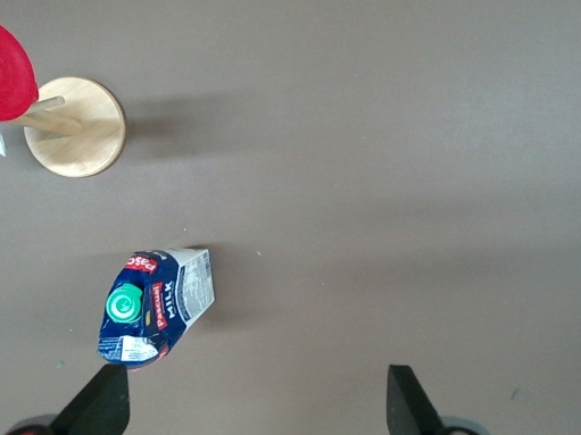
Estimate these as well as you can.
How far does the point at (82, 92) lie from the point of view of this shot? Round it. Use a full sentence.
The picture puts the point at (82, 92) at a depth of 55 centimeters.

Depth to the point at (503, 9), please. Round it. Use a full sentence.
From the look of it, the point at (503, 9) is 56 centimeters from the camera.

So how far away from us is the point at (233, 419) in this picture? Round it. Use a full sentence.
Measured from the camera, the point at (233, 419) is 60 centimeters away.

